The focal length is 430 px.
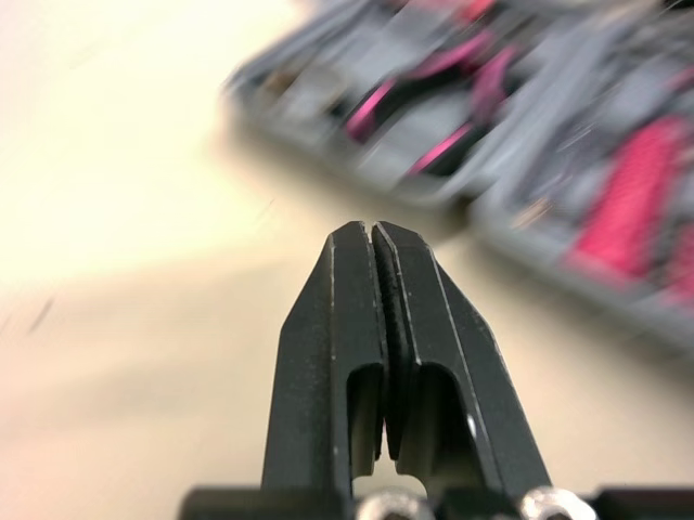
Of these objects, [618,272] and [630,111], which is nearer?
[618,272]

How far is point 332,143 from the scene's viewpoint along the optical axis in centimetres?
18.2

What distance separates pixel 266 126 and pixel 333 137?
37 mm

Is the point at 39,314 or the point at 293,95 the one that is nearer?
the point at 39,314

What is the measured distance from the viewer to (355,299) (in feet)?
0.218

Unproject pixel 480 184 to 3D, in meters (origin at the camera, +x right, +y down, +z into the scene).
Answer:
(0.050, -0.029, 0.161)

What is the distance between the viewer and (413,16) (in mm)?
243

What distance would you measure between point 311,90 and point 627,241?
155mm

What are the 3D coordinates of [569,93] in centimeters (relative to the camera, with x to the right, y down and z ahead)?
(10.5, -7.9, 19.9)

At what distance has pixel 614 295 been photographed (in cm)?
13.3

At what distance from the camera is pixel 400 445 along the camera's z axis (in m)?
0.068

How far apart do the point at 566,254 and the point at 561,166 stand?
0.056 m

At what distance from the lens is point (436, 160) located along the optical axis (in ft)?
0.561

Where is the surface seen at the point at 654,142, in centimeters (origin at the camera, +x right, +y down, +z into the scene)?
(12.6, -4.9, 17.2)

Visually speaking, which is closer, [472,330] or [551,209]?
[472,330]

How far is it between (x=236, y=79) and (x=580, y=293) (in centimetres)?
17.9

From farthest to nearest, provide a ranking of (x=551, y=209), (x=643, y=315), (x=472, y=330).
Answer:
(x=551, y=209)
(x=643, y=315)
(x=472, y=330)

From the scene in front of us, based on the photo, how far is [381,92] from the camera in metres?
0.192

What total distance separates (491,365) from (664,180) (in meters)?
0.152

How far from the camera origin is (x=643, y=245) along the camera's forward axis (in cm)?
14.6

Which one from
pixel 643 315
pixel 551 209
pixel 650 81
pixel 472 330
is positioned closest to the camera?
pixel 472 330

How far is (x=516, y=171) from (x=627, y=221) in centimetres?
4.2

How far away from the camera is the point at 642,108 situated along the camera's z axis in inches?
7.70
